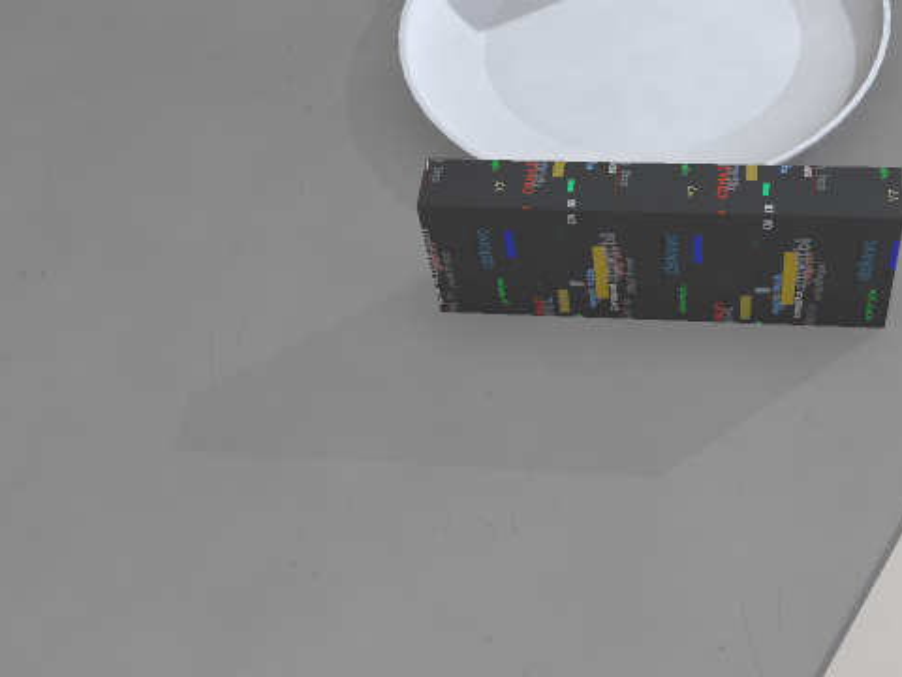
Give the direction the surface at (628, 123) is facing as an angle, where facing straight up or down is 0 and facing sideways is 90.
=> 0°.
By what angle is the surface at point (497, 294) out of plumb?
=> 0°.
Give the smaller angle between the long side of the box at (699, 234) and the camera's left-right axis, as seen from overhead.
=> 8°.
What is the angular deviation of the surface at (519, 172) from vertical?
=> 90°.
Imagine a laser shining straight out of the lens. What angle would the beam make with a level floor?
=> 53°.
